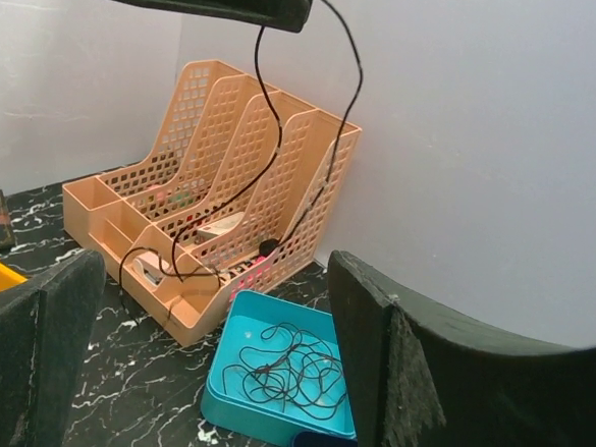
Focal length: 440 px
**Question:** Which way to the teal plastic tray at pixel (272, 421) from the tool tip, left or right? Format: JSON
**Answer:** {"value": "right"}

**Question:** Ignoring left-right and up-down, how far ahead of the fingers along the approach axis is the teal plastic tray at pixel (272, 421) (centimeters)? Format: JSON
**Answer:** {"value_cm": 5.2}

